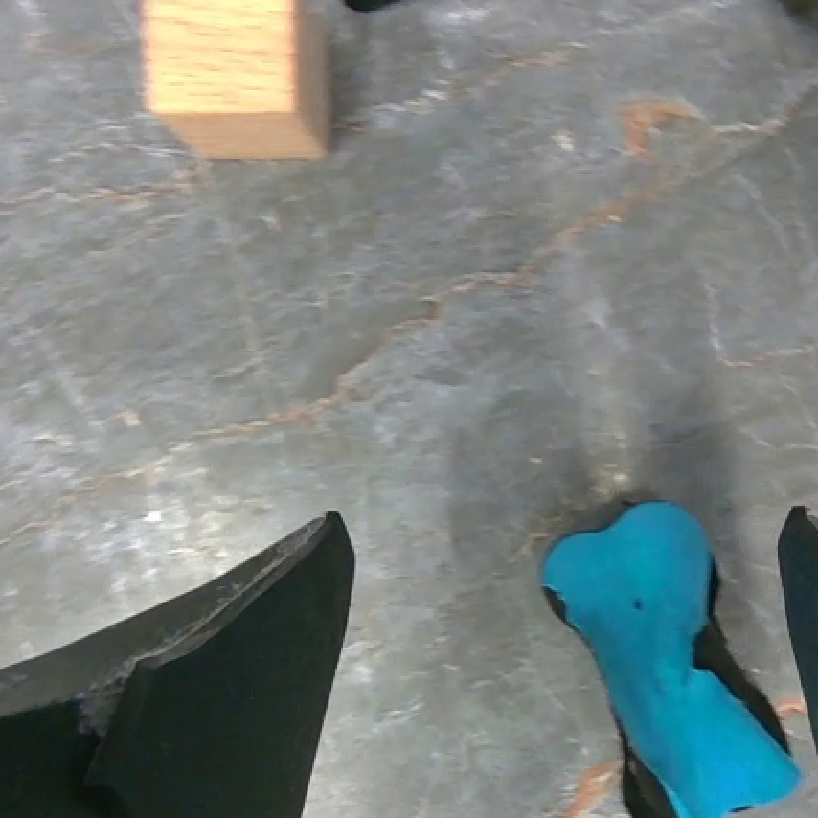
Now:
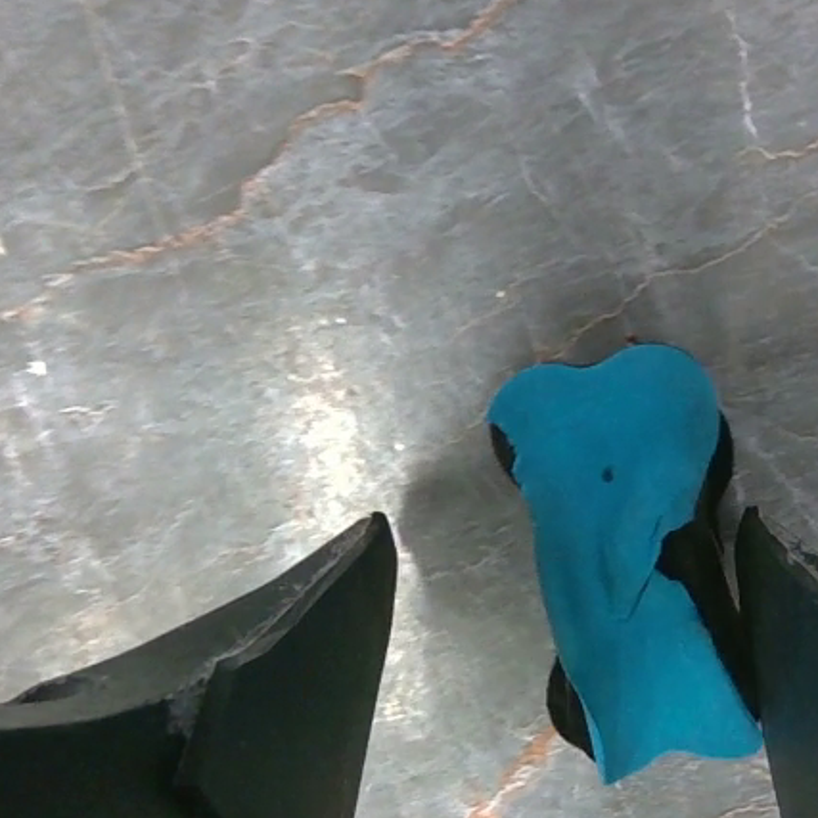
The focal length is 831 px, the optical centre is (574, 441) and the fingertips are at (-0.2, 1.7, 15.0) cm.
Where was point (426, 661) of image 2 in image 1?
[467, 758]
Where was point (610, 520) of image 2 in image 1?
[648, 636]
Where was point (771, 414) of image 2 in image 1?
[737, 550]
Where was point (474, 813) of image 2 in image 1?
out of view
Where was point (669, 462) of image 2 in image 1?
[681, 586]
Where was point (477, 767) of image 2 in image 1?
out of view
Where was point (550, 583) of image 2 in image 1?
[613, 689]
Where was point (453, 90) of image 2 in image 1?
[505, 314]
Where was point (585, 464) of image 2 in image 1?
[620, 599]
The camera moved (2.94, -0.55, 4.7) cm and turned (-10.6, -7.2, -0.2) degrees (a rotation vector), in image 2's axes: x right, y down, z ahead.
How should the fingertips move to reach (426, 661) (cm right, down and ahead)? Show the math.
In image 1: (467, 758)
Lens distortion: small
With the camera's turn undone = (467, 758) rotated by (10.6, 7.2, 0.2) degrees = (574, 590)
Parallax in x = 574 - 426 = 148 px
Pixels from centre = 574 - 574 = 0 px
Depth = (focal length * move right - pixels from centre * move ahead) / parallax = (831 * 2.94 - 0 * 4.7) / 148 = (2443.14 - 0) / 148 = 2443.14 / 148 = 16.5 cm
Right of the camera = (x - centre x) * depth / focal length = (426 - 574) * 16.5 / 831 = -2.9 cm
Down from the camera = (y - centre y) * depth / focal length = (661 - 441) * 16.5 / 831 = 4.4 cm
Offset = (right, down, depth) - fingertips = (-2.9, 4.4, 16.5) - (-0.2, 1.7, 15.0) = (-2.7, 2.7, 1.5) cm
Would closing now pinch that exact spot? no
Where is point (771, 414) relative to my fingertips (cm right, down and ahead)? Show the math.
In image 1: (737, 550)
Lens distortion: small
With the camera's turn undone = (737, 550) rotated by (10.6, 7.2, 0.2) degrees = (847, 397)
Parallax in x = 847 - 771 = 76 px
Pixels from centre = 847 - 574 = 273 px
Depth = (focal length * move right - pixels from centre * move ahead) / parallax = (831 * 2.94 - 273 * 4.7) / 76 = (2443.14 - 1283.1) / 76 = 1160.04 / 76 = 15.3 cm
Right of the camera = (x - centre x) * depth / focal length = (771 - 574) * 15.3 / 831 = 3.6 cm
Down from the camera = (y - centre y) * depth / focal length = (414 - 441) * 15.3 / 831 = -0.5 cm
Offset = (right, down, depth) - fingertips = (3.6, -0.5, 15.3) - (-0.2, 1.7, 15.0) = (3.8, -2.2, 0.3) cm
Would closing now pinch that exact spot? no
